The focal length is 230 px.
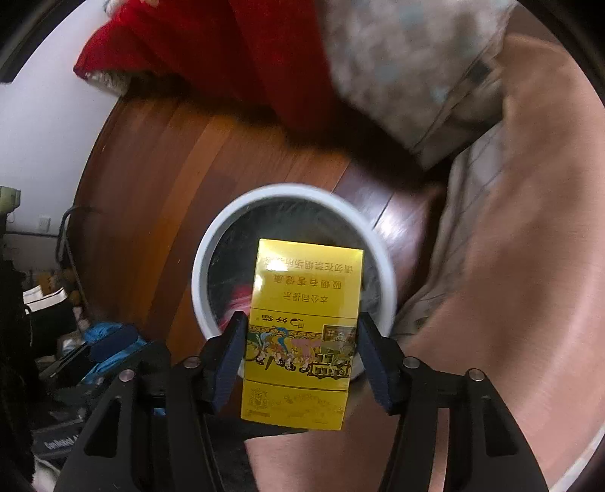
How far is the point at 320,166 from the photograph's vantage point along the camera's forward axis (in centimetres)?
52.3

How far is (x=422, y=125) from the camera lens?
0.247 m

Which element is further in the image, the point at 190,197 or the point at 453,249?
the point at 190,197

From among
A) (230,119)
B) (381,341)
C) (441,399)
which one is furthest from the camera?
(230,119)

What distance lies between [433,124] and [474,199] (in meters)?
0.112

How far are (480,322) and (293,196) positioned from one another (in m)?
0.212

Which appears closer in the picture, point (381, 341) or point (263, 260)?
point (381, 341)

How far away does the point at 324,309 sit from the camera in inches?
4.57

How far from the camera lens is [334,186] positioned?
0.513m

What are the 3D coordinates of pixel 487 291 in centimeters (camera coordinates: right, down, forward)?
(12.8, 2.4, 12.1)

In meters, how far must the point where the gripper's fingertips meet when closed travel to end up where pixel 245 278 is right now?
0.259

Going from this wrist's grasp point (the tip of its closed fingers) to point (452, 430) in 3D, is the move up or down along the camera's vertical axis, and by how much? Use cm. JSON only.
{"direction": "down", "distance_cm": 2.6}

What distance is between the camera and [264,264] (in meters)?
0.121

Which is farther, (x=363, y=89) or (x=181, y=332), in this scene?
(x=181, y=332)

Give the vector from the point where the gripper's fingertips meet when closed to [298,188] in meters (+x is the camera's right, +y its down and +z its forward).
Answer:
(-0.003, -0.109, 0.113)

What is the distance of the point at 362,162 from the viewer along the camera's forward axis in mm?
495

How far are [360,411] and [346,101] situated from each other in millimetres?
429

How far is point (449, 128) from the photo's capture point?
0.264 meters

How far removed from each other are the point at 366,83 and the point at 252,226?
25.5cm

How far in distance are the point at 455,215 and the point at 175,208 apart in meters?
0.719

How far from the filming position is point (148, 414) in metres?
0.056

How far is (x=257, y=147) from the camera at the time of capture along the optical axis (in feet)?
1.873

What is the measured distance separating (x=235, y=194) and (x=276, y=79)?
13.22 inches

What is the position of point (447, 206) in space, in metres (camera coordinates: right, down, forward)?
(0.216, -0.074, 0.289)

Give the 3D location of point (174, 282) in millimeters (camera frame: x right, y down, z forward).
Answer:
(-386, 80, 639)

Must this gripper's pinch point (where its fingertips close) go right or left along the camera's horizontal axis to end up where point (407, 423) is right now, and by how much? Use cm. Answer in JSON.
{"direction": "right", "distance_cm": 2.9}

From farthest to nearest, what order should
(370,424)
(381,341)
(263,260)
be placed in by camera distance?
(370,424) → (263,260) → (381,341)
